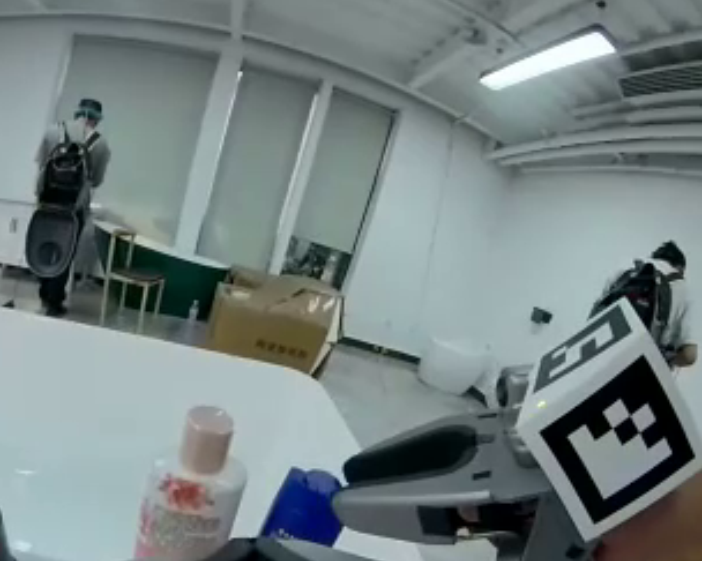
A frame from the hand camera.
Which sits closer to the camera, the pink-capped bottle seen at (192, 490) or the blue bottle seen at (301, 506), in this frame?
The pink-capped bottle is closer to the camera.

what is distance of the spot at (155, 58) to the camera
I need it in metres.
Depth: 3.066 m.

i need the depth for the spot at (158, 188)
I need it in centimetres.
It's about 325.7 cm away.

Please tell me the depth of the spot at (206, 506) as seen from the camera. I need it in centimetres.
It's 16.4 cm away.

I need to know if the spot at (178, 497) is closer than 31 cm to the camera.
Yes

